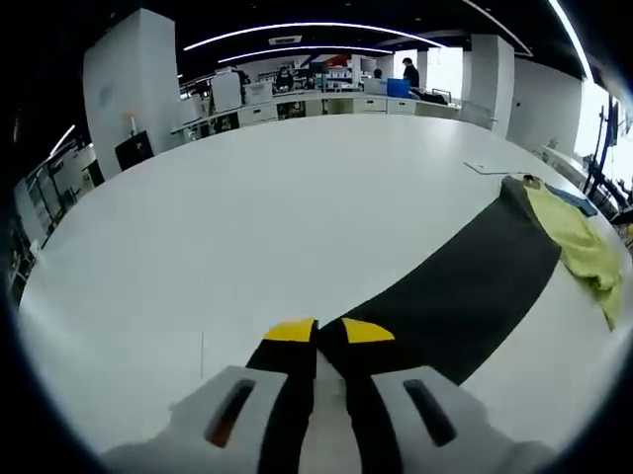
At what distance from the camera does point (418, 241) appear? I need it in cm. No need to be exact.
20cm

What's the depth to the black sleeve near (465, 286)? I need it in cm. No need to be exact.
14cm

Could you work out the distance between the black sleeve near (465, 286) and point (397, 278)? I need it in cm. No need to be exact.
6cm

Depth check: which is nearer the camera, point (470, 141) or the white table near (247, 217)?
the white table near (247, 217)

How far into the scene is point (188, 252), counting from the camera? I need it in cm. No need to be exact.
20cm

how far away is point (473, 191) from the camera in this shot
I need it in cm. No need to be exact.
27cm

